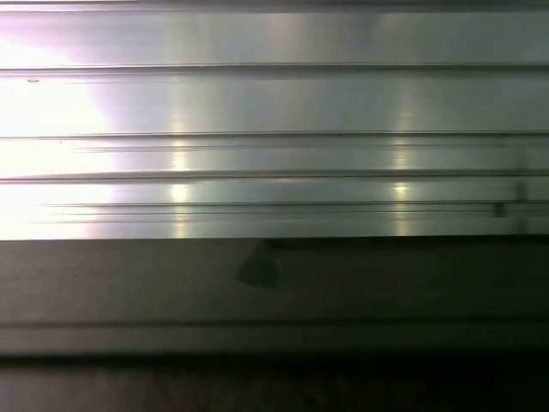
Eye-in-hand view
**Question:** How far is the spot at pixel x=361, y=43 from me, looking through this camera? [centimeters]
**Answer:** 19.6 centimeters

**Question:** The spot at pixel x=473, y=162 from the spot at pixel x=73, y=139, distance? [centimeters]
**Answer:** 25.4 centimeters

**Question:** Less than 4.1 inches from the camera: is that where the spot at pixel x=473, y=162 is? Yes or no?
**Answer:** no

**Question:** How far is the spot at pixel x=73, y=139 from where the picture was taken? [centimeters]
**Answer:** 20.9 centimeters

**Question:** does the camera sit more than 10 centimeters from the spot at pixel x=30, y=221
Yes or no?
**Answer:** yes

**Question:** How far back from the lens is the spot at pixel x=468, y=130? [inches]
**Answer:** 8.2 inches

